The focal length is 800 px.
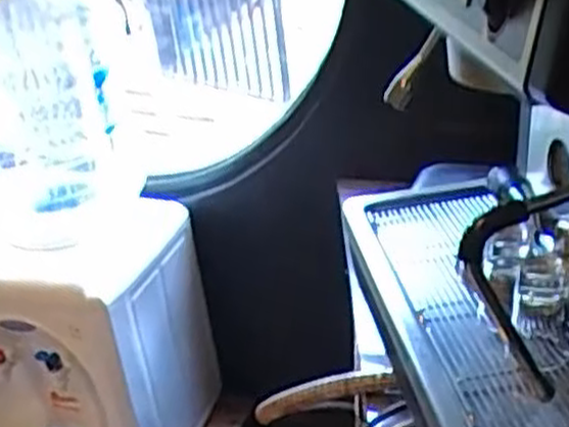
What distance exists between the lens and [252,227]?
141.8 cm

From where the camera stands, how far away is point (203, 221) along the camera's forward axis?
57.95 inches

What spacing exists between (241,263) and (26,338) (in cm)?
40.1

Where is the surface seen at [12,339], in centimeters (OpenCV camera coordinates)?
(-39.6, 18.5, 121.2)

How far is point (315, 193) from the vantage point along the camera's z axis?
4.277 ft

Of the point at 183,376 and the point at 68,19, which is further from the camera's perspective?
the point at 183,376

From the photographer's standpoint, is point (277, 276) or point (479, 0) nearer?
point (479, 0)

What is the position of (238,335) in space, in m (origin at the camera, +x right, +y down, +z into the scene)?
(-0.083, 0.224, 1.478)

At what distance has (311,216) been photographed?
4.381 ft

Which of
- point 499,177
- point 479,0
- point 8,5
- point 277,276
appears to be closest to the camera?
point 479,0

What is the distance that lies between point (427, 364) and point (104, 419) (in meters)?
0.839

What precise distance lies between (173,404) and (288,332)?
0.235 metres

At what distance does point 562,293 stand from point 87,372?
2.802 ft

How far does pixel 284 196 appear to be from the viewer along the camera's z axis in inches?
53.29

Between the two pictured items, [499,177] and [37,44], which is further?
[37,44]

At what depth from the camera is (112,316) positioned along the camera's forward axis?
117.3cm

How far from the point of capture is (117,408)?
1255 mm

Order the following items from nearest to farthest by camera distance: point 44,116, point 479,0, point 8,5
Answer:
point 479,0, point 8,5, point 44,116

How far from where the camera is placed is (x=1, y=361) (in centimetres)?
123.6

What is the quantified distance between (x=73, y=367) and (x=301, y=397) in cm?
51.5

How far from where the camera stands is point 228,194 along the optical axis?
1414mm

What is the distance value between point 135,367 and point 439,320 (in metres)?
0.719

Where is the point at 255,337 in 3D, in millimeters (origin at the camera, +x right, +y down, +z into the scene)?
(-51, 226, 1462)
